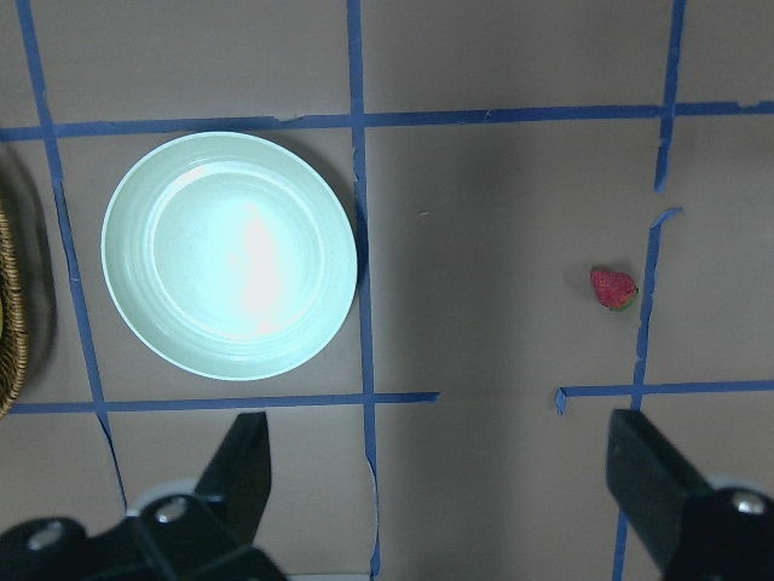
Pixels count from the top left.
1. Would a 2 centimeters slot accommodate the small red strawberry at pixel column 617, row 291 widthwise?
No
